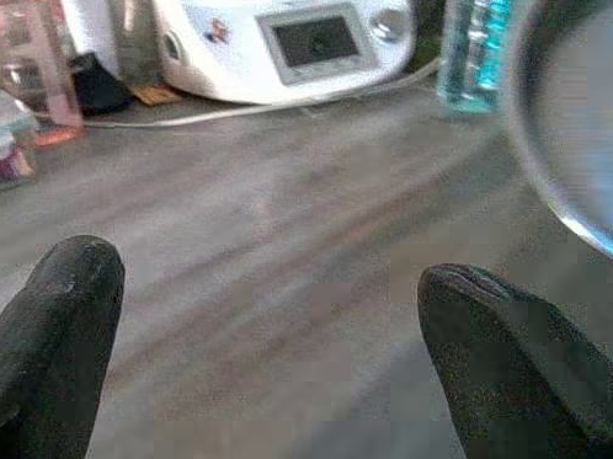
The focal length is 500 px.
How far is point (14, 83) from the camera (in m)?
0.493
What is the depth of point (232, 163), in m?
0.425
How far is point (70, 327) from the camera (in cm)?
7.2
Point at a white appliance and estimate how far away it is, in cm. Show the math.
Position in the image: (241, 37)
Endpoints: (158, 25), (414, 25)
Size in pixels = 414 - 158 = 256 px
Real size ≈ 28.4 cm
Depth = focal length * real size / size in pixels = 500 * 28.4 / 256 = 55.5 cm
